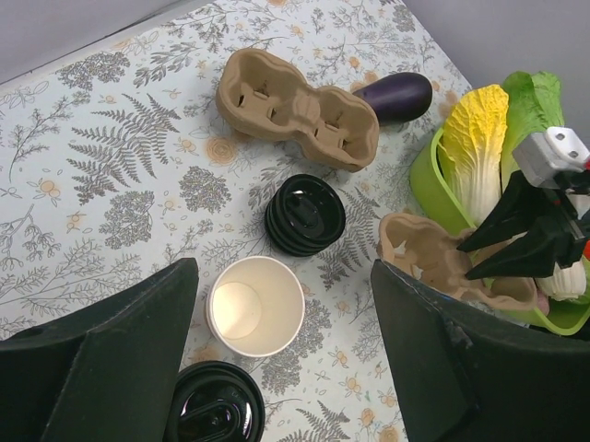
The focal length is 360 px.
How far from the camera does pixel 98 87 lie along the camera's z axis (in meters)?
0.419

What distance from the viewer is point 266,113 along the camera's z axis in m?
0.468

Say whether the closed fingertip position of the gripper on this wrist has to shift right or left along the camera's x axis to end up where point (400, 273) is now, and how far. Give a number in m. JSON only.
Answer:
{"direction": "right", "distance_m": 0.039}

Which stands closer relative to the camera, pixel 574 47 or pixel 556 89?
pixel 556 89

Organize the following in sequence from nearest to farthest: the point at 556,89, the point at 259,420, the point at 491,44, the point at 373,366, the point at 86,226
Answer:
1. the point at 259,420
2. the point at 86,226
3. the point at 373,366
4. the point at 556,89
5. the point at 491,44

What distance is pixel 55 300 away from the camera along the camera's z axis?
349 millimetres

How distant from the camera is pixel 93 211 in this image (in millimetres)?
382

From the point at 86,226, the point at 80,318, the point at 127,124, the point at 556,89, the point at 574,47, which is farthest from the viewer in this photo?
the point at 574,47

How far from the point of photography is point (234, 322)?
1.267 feet

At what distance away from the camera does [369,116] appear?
19.17 inches

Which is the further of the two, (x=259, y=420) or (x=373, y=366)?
(x=373, y=366)

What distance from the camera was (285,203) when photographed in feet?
1.327

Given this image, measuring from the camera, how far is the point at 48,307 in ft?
1.131

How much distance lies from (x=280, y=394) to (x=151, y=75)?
1.355ft

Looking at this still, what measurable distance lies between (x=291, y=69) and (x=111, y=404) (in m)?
0.443

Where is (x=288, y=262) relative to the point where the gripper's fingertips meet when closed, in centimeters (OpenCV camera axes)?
(0.2, 3.0, 30.3)

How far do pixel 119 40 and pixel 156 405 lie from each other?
478 millimetres

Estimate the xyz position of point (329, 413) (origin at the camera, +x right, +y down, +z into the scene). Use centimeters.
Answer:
(4.9, 22.3, 42.2)

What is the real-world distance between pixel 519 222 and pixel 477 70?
48.7 centimetres

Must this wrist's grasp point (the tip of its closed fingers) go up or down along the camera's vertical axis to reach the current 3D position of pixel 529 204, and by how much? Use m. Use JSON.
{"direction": "up", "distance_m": 0.036}

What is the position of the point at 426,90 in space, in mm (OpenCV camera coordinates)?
(203, -196, 527)

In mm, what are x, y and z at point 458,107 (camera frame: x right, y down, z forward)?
(232, -159, 487)

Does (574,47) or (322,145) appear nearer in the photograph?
(322,145)

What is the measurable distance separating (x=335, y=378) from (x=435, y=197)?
282mm

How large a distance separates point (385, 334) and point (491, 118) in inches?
18.46

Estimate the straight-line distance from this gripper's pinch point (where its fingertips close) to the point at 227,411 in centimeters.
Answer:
19.2

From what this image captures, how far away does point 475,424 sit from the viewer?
0.234 feet
